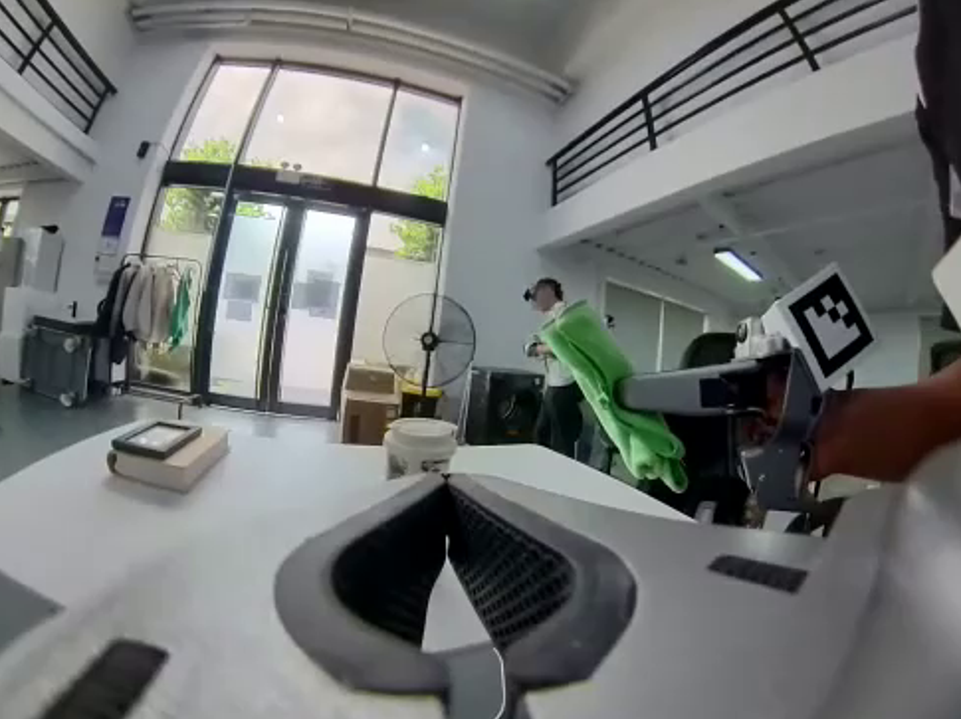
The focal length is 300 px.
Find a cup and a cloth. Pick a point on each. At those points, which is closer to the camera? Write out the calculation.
Cup: pixel (421, 446), depth ≈ 32.3 cm
Cloth: pixel (611, 395), depth ≈ 20.2 cm
Compare the depths: 20.2 < 32.3
Closer to the camera: cloth
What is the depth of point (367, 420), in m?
2.463
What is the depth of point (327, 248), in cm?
320.2
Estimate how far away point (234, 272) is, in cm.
288.7
